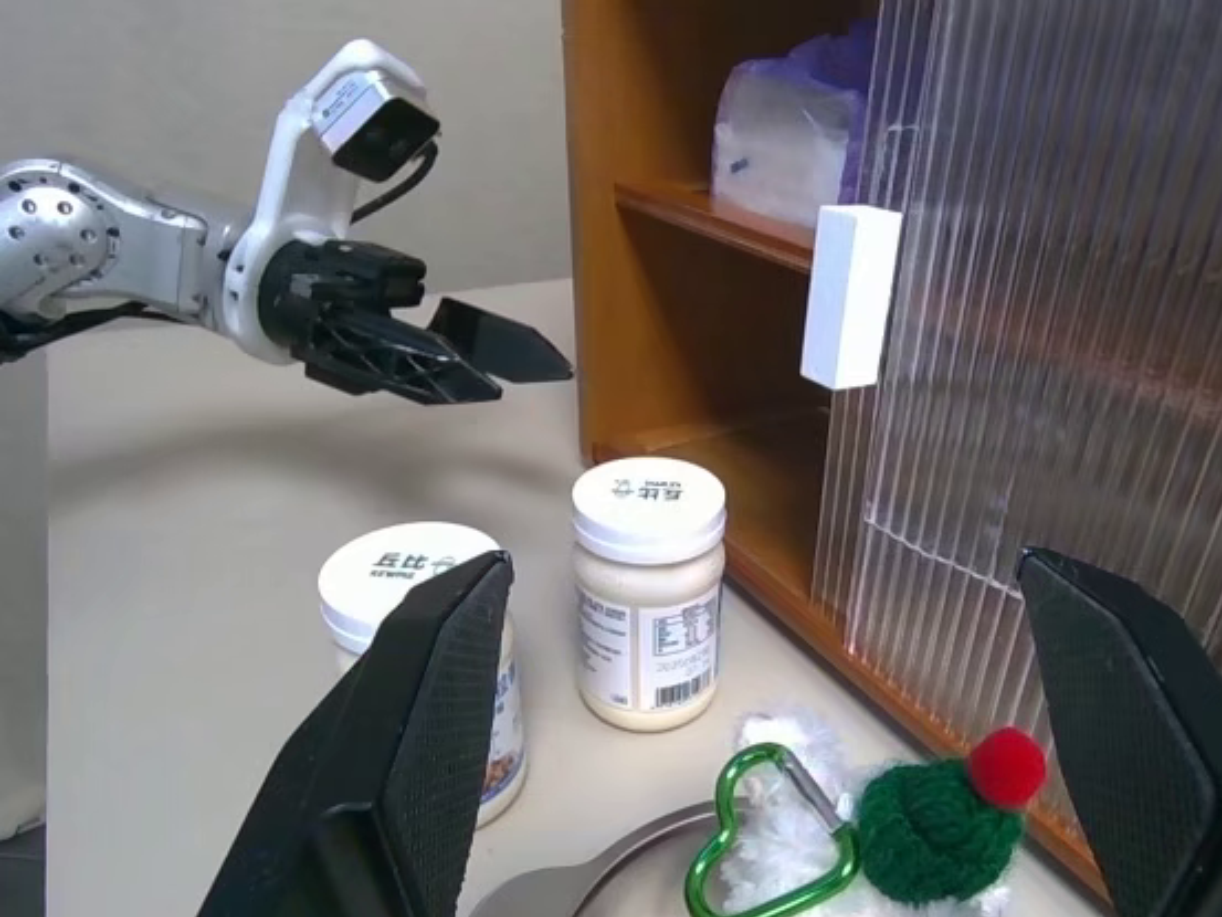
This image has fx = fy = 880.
Relative to the green heart-shaped clip seen at (823, 889), is steering to the right a move toward or away from it?
[a] toward
[b] away from
Answer:
a
Pulling a blind down over this picture from the top, which disappears first: the green heart-shaped clip seen at (823, 889) or the white bottle seen at (650, 513)?
[a] the white bottle
[b] the green heart-shaped clip
Answer:
a
Does the green heart-shaped clip seen at (823, 889) lie within pixel columns width / 2 to width?
[a] yes
[b] no
Answer:
a
If depth keying removed only the more distant of the green heart-shaped clip seen at (823, 889) and the white bottle seen at (650, 513), would the white bottle seen at (650, 513) disappear from the picture?
[a] yes
[b] no
Answer:
a
A rangefinder aimed at the green heart-shaped clip seen at (823, 889) accidentally measured the white bottle seen at (650, 513) instead. Is the resulting reading for the green heart-shaped clip seen at (823, 889) too high or too low?
[a] too low
[b] too high
Answer:
b
